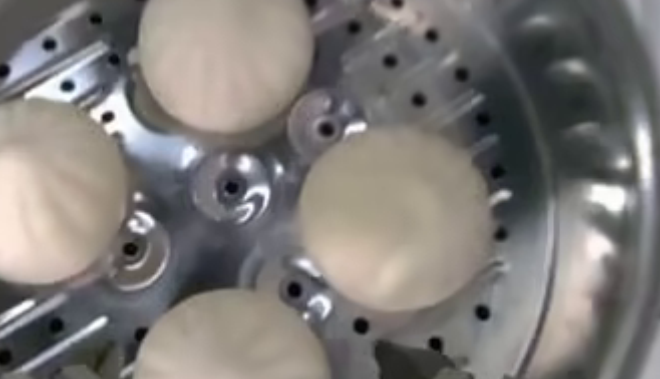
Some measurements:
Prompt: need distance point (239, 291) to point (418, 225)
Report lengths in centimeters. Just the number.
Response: 7.3

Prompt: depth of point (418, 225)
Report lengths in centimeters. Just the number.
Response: 25.6

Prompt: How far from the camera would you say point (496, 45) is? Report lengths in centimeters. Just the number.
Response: 30.3

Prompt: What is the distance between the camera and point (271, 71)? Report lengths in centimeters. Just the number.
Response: 27.3

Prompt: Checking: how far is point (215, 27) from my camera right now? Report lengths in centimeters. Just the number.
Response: 26.2

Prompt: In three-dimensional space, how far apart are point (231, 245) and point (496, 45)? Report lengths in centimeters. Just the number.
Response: 14.3

